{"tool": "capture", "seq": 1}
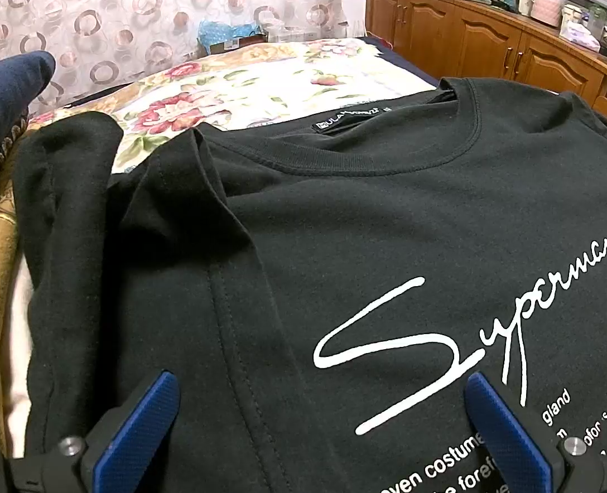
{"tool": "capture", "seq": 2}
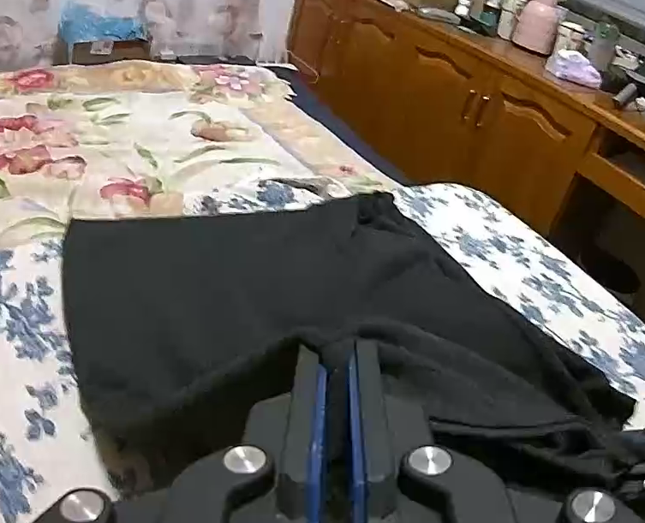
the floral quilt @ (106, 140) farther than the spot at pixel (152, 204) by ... 6 inches
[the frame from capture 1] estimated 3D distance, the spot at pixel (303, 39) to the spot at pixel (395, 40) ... 21 inches
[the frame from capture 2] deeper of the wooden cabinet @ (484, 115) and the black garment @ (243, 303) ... the wooden cabinet
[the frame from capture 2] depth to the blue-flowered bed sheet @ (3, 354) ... 10 inches
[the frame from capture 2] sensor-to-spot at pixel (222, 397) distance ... 7 inches
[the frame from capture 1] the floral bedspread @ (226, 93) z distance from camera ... 35 inches
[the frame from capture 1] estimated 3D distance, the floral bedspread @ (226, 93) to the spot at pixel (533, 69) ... 44 inches
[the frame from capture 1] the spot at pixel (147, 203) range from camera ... 5 inches
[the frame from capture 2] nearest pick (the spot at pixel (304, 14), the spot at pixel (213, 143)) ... the spot at pixel (213, 143)
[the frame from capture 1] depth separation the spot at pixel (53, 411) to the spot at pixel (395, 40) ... 63 inches
